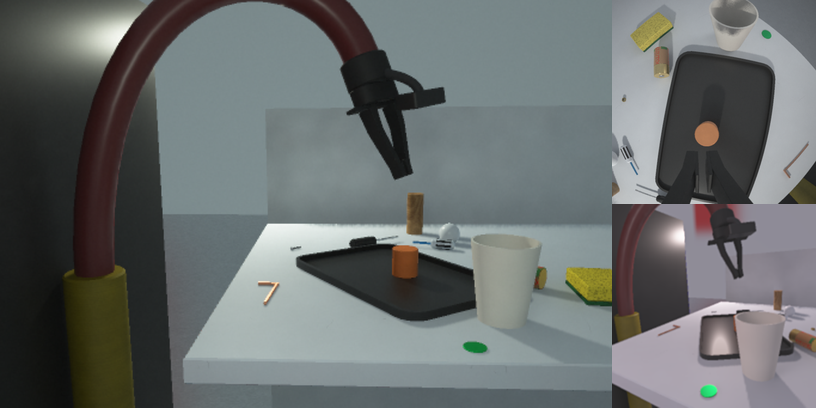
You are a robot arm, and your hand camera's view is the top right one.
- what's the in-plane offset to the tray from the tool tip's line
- Right: 48 millimeters, up: 3 millimeters
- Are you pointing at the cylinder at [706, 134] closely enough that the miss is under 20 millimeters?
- No
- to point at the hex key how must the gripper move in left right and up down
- Right: 215 millimeters, down: 114 millimeters
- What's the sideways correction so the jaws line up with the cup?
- Right: 75 millimeters
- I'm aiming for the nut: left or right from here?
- Left
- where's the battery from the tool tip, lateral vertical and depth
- Left: 71 millimeters, up: 83 millimeters, forward: 177 millimeters
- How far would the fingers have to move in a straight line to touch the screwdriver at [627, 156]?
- 239 millimeters
